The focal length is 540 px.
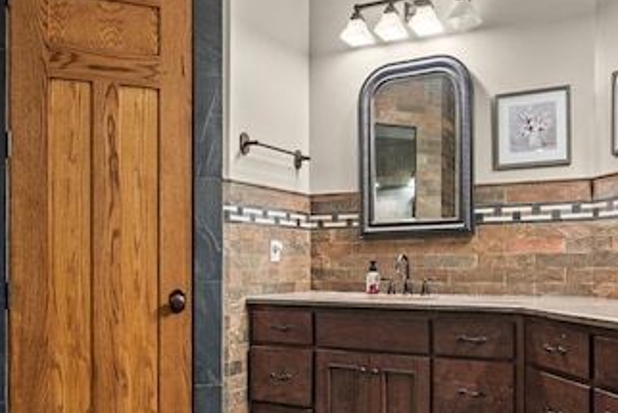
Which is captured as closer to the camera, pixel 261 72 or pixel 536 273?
pixel 536 273

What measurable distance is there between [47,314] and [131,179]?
2.21 feet

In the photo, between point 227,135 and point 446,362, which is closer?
point 446,362

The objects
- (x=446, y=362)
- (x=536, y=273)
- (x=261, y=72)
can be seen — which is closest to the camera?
(x=446, y=362)

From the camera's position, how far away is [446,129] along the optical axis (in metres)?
2.85

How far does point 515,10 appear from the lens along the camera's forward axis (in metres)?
2.74

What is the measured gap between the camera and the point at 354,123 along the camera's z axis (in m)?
3.17

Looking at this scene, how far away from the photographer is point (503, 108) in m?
2.72

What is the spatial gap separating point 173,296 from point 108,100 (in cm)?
90

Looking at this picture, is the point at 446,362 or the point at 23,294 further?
the point at 23,294

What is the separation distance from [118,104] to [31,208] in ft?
1.87

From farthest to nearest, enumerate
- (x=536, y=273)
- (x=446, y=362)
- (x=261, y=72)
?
(x=261, y=72) > (x=536, y=273) > (x=446, y=362)

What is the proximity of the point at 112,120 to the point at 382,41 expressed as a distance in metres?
1.44

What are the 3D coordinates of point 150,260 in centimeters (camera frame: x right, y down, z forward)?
(-69, 26, 265)

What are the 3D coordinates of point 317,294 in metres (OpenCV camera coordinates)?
(0.06, 0.48, 2.95)

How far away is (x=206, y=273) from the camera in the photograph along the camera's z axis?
2.66m

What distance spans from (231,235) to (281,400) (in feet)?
2.73

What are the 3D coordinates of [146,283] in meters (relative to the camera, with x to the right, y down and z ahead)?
(-0.70, 0.36, 2.64)

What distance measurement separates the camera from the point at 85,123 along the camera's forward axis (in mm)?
2670

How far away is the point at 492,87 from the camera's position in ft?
9.11

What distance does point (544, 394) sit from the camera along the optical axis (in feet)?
5.99

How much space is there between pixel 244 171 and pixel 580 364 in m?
1.85

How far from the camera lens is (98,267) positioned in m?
2.61
